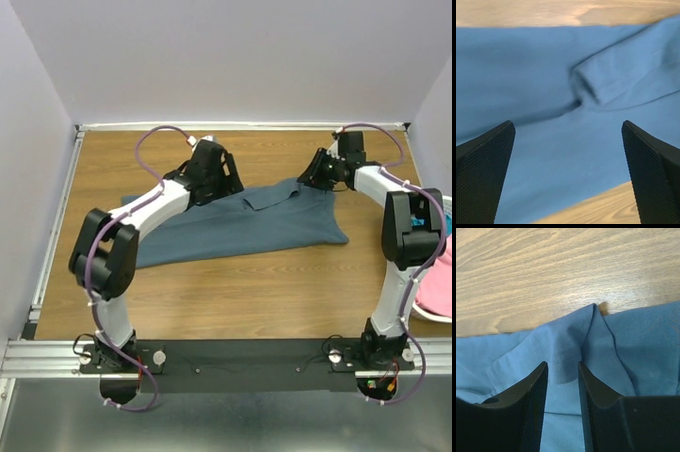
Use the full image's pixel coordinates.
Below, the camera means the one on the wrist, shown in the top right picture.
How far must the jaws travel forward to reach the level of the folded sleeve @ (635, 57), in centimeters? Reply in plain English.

Counting only the direction the gripper points, the folded sleeve @ (635, 57) is ahead of the jaw tips by 14.6 centimeters.

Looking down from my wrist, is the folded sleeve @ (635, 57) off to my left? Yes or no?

No

